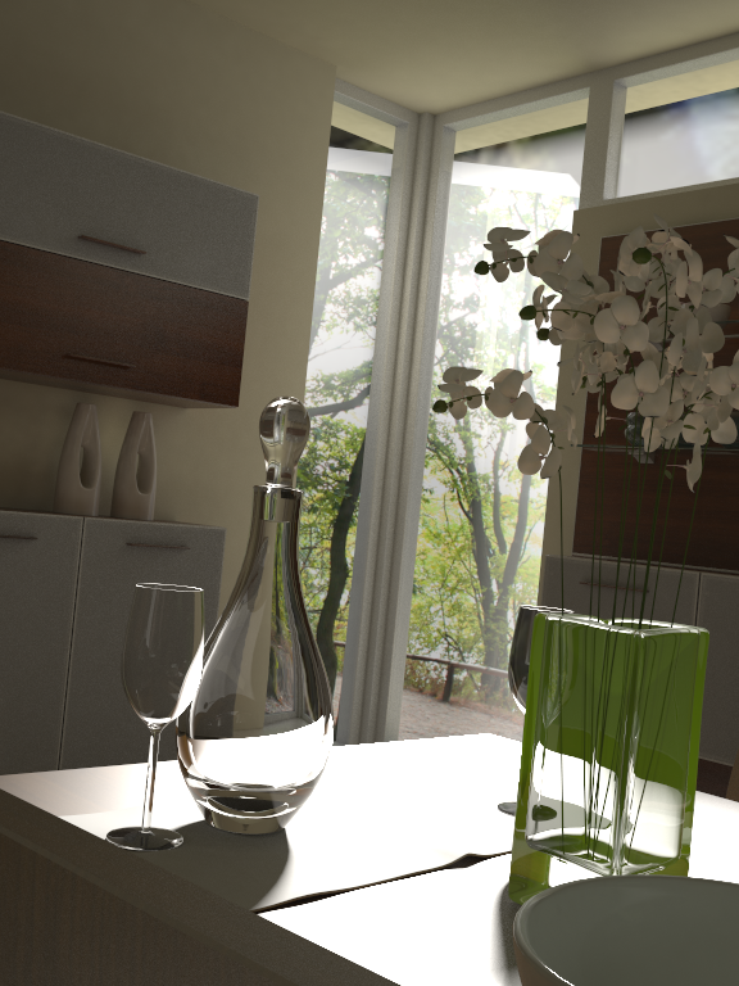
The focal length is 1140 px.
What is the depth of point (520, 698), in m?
1.262
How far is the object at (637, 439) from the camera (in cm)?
387.7
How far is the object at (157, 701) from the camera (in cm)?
104.5
